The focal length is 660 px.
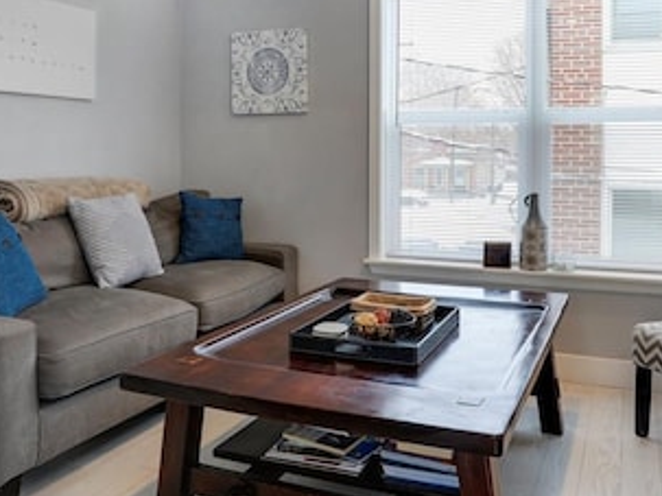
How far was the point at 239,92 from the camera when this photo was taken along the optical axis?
3.84m

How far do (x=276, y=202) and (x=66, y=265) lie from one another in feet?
3.99

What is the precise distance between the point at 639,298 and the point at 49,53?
118 inches

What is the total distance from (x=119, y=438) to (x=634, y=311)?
7.55 ft

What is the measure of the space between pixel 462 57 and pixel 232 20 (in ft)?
4.60

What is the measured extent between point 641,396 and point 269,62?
8.28 feet

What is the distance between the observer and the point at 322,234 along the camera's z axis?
3736 millimetres

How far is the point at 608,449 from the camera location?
2513 mm

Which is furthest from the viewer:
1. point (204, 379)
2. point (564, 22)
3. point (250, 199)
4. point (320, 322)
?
point (250, 199)

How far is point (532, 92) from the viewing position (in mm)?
3215

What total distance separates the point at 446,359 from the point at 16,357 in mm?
1302

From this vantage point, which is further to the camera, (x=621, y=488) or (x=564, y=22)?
(x=564, y=22)

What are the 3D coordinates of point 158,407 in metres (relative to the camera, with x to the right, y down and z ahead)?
(-0.72, 0.66, 2.97)

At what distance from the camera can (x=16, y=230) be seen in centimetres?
279

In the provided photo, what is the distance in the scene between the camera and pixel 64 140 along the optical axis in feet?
10.8

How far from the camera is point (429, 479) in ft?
6.26

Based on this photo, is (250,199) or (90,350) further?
(250,199)

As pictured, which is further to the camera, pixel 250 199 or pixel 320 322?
pixel 250 199

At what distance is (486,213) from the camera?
3.42 m

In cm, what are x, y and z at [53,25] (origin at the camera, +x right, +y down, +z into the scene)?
(-132, -107, 312)

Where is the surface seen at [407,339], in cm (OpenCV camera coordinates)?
(23, 26, 198)

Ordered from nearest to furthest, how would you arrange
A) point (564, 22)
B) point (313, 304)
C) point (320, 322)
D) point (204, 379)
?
point (204, 379)
point (320, 322)
point (313, 304)
point (564, 22)

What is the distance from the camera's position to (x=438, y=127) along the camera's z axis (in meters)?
3.48
